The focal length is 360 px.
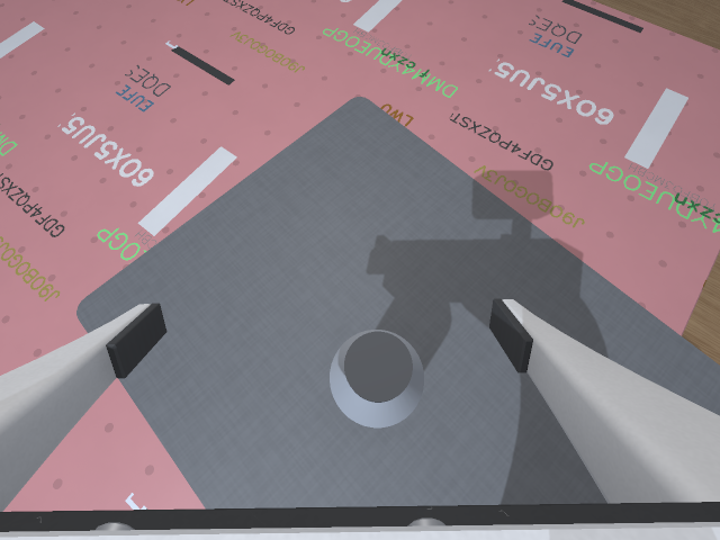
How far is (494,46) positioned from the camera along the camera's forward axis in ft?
1.53

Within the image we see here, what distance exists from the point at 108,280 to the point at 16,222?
14.0 cm

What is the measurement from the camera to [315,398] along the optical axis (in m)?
0.32

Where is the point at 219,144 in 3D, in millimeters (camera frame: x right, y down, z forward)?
(-164, -147, 423)

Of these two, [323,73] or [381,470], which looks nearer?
[381,470]

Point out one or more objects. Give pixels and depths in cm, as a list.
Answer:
- bottle [377,378]: 15.6 cm

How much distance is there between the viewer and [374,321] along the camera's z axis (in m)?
0.34

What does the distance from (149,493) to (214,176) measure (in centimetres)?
30.9

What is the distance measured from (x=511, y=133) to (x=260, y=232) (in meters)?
0.30

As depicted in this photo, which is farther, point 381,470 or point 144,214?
point 144,214

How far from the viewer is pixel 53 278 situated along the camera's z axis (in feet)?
1.20

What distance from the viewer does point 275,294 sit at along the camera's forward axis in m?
0.35

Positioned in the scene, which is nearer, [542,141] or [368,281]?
[368,281]

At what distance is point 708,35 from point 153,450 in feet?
7.11

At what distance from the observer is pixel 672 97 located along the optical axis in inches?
16.86

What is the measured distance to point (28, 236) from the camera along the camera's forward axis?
1.262 feet

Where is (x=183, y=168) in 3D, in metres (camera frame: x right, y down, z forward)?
(-0.201, -0.116, 0.412)

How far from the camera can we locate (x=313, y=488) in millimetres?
290
